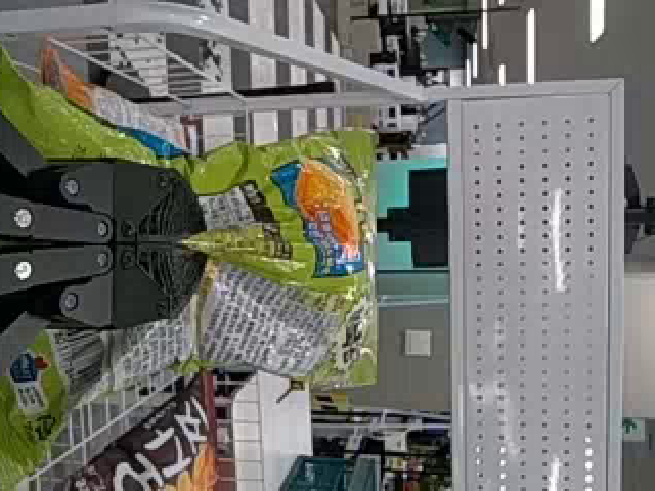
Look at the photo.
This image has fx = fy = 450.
distance from camera to the spot at (x=240, y=451)	1.1 meters
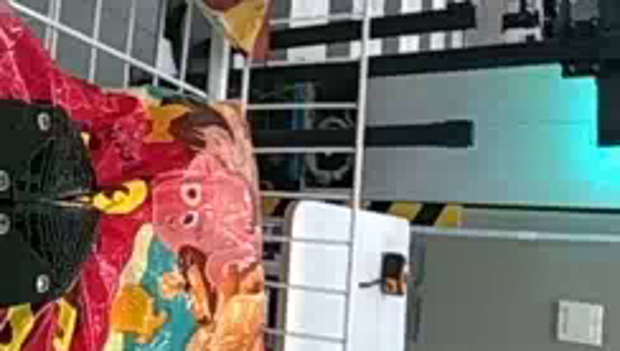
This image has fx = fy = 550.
distance from camera to the spot at (x=606, y=8)	1.2 meters
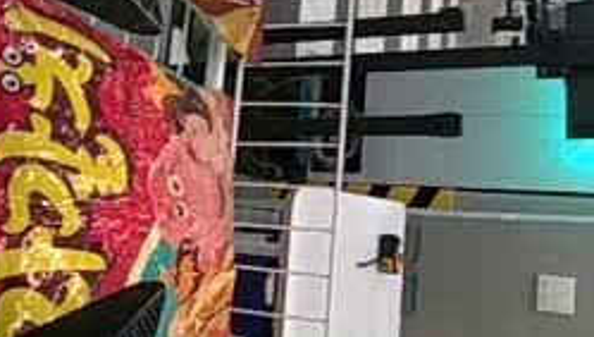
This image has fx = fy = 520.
distance from camera to the spot at (x=547, y=96)	1.7 meters
